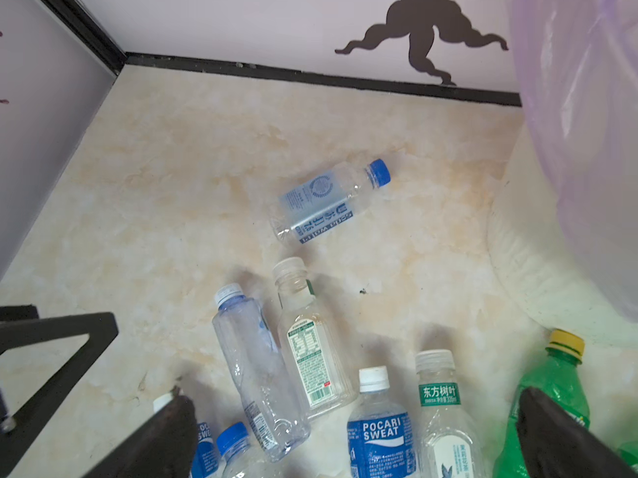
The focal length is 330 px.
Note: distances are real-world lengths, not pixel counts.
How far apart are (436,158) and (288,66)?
31.2 cm

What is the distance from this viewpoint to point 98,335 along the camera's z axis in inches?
8.41

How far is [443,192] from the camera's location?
1.401ft

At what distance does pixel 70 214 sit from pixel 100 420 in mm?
295

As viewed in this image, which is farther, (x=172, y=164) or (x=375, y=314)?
(x=172, y=164)

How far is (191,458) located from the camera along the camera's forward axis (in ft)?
0.333

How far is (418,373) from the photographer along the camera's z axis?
35.0 cm

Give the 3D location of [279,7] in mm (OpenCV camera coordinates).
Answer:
(-57, -323, 483)

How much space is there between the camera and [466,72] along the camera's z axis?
1.535ft

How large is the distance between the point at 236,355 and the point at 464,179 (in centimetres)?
34.5

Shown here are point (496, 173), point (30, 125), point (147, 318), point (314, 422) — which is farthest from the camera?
point (30, 125)

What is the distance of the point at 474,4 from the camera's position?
38.9 centimetres

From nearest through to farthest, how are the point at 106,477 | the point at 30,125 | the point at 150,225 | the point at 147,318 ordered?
the point at 106,477 → the point at 147,318 → the point at 150,225 → the point at 30,125

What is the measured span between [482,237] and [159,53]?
0.654 m

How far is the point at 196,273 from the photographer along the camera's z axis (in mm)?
479

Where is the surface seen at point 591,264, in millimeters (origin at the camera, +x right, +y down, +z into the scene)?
(150, 13, 166)

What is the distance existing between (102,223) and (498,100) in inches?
24.49

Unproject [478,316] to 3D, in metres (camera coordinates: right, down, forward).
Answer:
(0.186, 0.084, 0.371)

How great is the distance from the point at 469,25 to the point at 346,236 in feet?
1.038

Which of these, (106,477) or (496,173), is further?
(496,173)

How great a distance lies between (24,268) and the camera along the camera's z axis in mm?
550

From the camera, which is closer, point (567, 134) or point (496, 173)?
point (567, 134)

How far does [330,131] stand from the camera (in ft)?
1.637
